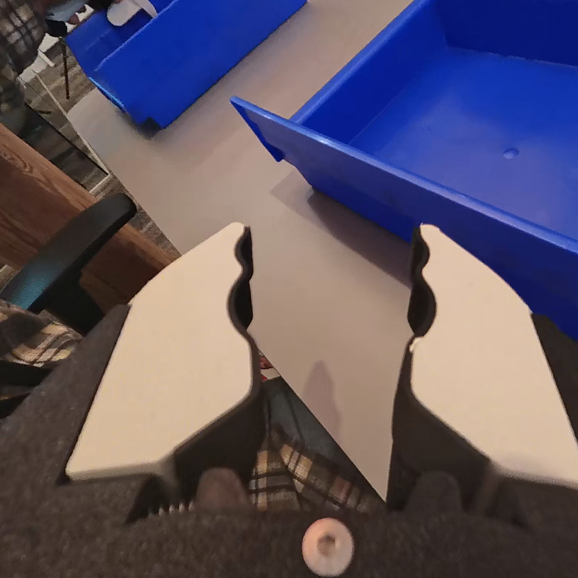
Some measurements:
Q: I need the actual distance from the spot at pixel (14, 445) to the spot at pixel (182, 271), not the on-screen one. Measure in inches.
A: 1.9
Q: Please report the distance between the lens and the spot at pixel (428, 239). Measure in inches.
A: 4.4
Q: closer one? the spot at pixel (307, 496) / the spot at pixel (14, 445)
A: spot at pixel (14, 445)
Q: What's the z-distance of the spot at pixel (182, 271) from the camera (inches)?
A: 4.2
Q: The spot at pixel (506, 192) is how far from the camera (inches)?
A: 10.1
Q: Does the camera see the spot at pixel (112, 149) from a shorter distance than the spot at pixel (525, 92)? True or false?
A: False
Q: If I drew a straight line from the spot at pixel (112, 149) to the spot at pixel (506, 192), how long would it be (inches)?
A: 20.3
